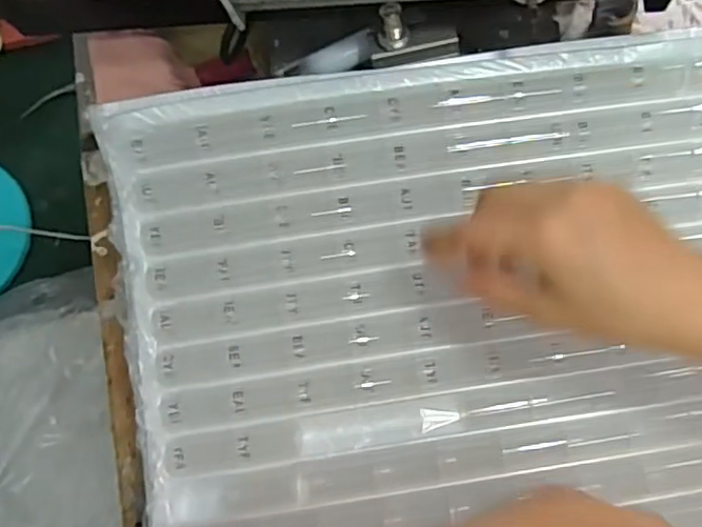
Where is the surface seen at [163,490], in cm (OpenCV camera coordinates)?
(-10.5, 13.3, 38.7)

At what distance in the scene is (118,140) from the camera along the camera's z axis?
0.40m

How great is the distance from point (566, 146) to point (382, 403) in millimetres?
193

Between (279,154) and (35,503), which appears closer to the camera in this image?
(279,154)

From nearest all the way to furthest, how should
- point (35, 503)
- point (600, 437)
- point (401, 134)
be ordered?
point (600, 437), point (401, 134), point (35, 503)

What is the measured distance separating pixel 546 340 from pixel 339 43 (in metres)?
0.23

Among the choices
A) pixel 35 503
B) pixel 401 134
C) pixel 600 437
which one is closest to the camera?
pixel 600 437

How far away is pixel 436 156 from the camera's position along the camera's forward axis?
387mm

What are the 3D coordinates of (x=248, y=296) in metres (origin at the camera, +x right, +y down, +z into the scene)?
(-0.058, 0.020, 0.393)

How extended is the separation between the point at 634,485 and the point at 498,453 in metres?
0.08

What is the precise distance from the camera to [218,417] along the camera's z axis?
1.254 feet

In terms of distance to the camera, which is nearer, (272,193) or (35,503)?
(272,193)

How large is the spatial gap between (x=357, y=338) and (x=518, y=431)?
11.0cm

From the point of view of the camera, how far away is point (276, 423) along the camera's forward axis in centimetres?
38.1

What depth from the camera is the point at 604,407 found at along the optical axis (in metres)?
0.35

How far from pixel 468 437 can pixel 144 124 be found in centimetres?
26.4

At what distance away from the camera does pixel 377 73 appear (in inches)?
15.55

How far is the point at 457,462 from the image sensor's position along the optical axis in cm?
36.1

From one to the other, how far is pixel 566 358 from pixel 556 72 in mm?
174

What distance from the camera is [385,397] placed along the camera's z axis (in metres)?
0.38

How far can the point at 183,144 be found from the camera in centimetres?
39.9

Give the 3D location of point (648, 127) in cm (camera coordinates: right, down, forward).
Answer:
(18.6, -8.5, 37.5)
